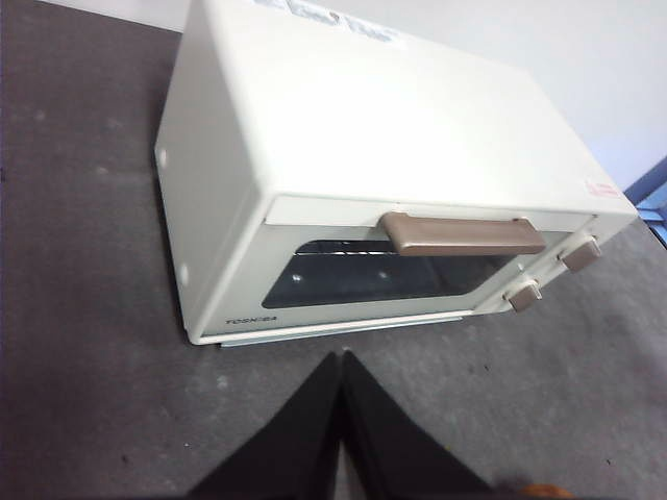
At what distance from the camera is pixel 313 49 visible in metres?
0.341

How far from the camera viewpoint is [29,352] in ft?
1.085

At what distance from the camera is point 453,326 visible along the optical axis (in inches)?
21.13

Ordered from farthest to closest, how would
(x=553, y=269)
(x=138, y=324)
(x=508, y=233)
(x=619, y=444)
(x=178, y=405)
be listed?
1. (x=619, y=444)
2. (x=553, y=269)
3. (x=138, y=324)
4. (x=178, y=405)
5. (x=508, y=233)

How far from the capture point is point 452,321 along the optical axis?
0.540 m

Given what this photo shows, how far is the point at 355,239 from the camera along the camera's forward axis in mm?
302

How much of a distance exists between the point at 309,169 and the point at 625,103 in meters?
0.959

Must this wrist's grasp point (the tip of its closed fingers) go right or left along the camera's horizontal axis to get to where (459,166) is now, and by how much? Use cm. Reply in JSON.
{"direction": "right", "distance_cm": 8.1}

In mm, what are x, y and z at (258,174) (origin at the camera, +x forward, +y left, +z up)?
(246, 43, 40)

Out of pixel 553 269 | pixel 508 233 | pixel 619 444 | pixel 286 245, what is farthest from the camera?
pixel 619 444

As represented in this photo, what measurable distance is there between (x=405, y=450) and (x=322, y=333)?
352 mm

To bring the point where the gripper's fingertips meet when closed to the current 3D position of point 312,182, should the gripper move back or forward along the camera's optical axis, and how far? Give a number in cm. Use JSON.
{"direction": "forward", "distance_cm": 12.9}

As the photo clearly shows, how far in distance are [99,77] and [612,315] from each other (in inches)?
29.40

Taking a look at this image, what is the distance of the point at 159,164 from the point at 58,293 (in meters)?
0.141

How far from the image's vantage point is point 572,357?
598 millimetres

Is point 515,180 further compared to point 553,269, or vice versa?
point 553,269

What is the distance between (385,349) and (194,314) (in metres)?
0.204

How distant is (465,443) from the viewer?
0.446 meters

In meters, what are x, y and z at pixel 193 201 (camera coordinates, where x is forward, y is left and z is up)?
(0.342, 0.107, 0.035)

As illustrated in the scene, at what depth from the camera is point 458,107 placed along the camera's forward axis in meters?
0.389

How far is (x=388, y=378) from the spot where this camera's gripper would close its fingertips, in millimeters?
345

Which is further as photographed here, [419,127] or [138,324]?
[138,324]

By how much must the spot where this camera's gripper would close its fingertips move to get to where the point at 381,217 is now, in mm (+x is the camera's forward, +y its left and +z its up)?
(166, -24, 50)

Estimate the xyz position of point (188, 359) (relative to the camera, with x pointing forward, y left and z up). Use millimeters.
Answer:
(377, 122, -87)

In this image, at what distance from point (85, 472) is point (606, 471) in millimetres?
497

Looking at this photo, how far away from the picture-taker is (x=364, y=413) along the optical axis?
87 mm

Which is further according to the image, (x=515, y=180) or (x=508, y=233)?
(x=515, y=180)
